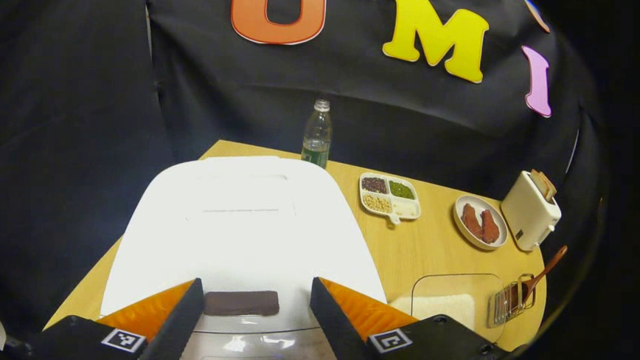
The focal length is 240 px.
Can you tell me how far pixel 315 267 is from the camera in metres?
0.17

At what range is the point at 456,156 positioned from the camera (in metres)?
0.73

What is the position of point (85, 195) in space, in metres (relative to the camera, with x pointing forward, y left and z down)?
(0.445, 0.696, 0.054)

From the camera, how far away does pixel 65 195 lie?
373 millimetres

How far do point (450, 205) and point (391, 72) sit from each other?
453mm

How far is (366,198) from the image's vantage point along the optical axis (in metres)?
0.54

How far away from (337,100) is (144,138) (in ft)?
2.13

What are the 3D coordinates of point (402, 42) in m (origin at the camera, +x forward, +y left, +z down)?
(0.551, -0.270, -0.446)

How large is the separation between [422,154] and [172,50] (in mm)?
926

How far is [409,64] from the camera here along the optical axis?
59.1cm

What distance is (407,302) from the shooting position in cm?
31.4

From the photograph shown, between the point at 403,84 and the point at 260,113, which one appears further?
the point at 260,113

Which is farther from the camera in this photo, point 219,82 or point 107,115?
point 219,82

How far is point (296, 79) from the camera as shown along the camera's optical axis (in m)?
0.64

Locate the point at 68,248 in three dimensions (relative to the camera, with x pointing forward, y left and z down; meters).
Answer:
(0.386, 0.773, 0.256)

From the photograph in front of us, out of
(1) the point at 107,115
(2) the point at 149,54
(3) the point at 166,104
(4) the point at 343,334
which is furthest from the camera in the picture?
(3) the point at 166,104

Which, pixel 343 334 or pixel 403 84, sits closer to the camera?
pixel 343 334

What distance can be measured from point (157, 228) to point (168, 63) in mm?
735

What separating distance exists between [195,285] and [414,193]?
0.57m

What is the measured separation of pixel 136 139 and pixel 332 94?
0.66 meters

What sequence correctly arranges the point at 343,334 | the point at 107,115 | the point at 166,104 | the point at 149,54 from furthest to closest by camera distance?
the point at 166,104 > the point at 149,54 > the point at 107,115 > the point at 343,334

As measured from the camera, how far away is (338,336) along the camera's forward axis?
93 mm

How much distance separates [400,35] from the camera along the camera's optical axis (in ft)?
1.76
